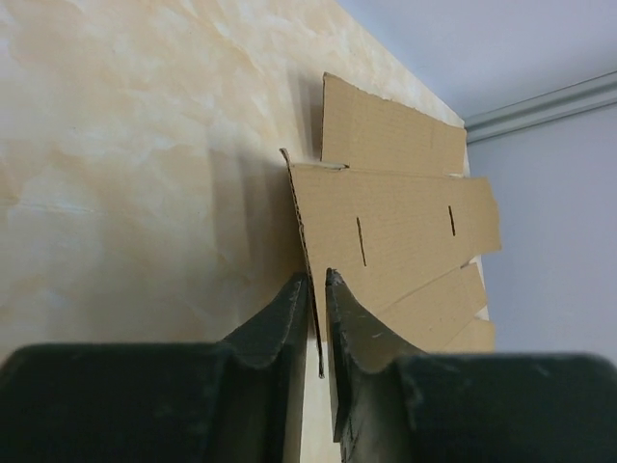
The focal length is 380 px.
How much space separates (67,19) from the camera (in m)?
0.12

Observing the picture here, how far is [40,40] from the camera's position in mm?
109

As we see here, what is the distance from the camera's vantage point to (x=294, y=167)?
184mm

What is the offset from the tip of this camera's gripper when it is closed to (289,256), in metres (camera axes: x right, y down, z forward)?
(-0.012, -0.008, 0.031)

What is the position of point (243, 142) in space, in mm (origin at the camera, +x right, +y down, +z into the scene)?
(-31, -40, 167)

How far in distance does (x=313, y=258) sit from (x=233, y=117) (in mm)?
76

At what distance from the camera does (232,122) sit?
0.16 m

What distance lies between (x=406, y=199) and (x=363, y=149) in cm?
6.6

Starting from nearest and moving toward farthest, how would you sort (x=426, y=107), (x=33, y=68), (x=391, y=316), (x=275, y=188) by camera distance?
(x=33, y=68)
(x=275, y=188)
(x=391, y=316)
(x=426, y=107)

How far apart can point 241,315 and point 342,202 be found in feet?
0.31

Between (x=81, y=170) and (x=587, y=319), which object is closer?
(x=81, y=170)

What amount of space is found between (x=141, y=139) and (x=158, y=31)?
4.5cm

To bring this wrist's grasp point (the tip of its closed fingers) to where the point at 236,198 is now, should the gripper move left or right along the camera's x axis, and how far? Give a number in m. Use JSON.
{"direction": "left", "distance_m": 0.033}

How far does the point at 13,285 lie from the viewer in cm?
9.6

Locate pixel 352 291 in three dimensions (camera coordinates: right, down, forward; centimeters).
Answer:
(2.2, 3.4, 21.5)

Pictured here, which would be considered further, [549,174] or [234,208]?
[549,174]

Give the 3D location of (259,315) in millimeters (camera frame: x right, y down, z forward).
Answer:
(-14, 22, 98)

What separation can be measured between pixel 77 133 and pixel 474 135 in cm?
48.7

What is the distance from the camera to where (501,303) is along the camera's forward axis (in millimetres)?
467

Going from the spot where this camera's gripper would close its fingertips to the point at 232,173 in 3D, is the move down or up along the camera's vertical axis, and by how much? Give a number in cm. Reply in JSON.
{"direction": "up", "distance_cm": 4.4}

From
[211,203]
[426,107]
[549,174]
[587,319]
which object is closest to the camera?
[211,203]

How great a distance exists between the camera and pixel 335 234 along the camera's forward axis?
0.21 metres

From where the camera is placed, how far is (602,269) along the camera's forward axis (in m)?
0.41

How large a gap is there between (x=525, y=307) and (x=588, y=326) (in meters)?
0.06

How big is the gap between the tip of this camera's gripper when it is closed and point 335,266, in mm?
55

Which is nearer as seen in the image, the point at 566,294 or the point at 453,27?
the point at 453,27

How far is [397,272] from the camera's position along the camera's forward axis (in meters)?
0.26
